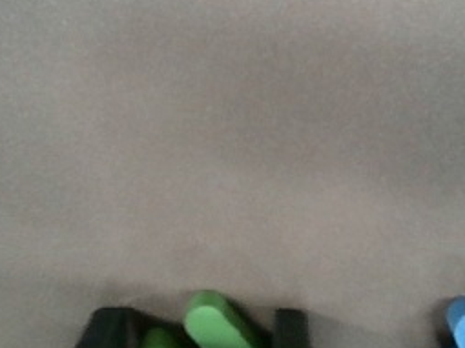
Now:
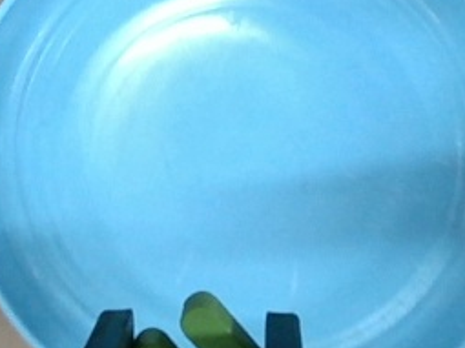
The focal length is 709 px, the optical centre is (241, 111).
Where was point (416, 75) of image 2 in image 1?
out of view
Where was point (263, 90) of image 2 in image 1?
out of view
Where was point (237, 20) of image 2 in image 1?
out of view
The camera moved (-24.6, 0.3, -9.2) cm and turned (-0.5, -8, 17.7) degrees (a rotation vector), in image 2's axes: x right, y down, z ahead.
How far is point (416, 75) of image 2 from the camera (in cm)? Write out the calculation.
Same point in image 1: out of view, so can't triangulate
Depth by eye ~ 24.6 cm
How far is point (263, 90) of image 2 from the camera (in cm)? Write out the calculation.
Same point in image 1: out of view, so can't triangulate
Depth by eye ~ 25.4 cm
